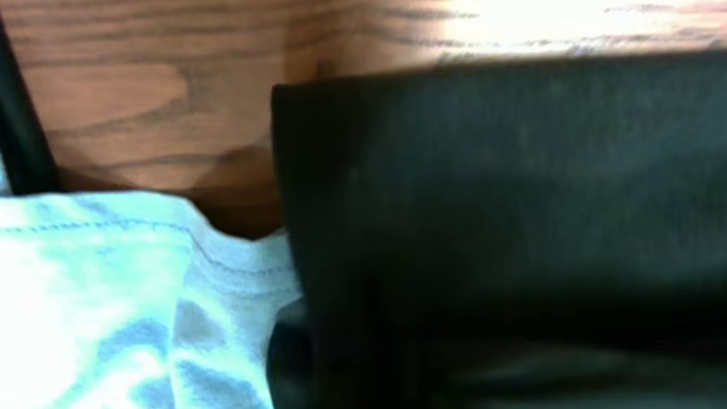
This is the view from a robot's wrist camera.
Is the gripper to the right or left of the light blue garment near <94, 308> in the image? -> right
Looking at the picture, is the light blue garment near <94, 308> down or up from the dark fabric near <18, 132>? Just say which. -> down
hey, quick one: which side does the dark fabric near <18, 132> need to scoot toward to be centred horizontally in the picture? -> right
